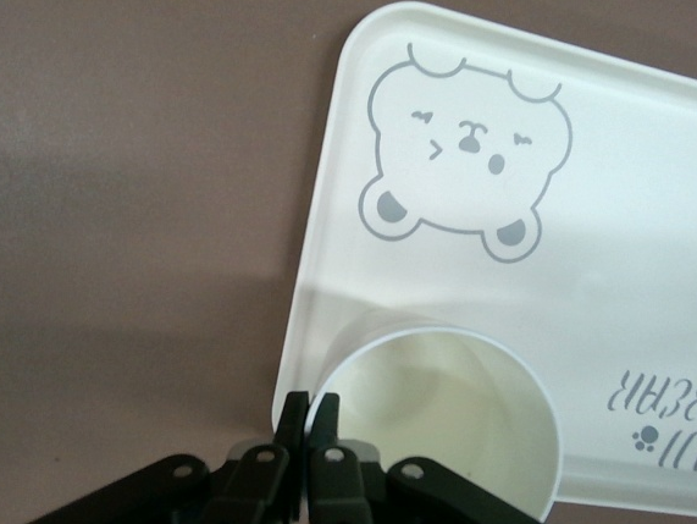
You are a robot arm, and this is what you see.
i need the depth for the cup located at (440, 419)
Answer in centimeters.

Approximately 20.8 cm

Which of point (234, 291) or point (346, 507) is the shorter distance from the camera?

Point (346, 507)

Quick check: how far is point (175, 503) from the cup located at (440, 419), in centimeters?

Approximately 13.1 cm

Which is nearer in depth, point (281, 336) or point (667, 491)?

Point (281, 336)

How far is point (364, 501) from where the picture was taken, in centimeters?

Approximately 9.7 cm

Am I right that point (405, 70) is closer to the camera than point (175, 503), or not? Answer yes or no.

No

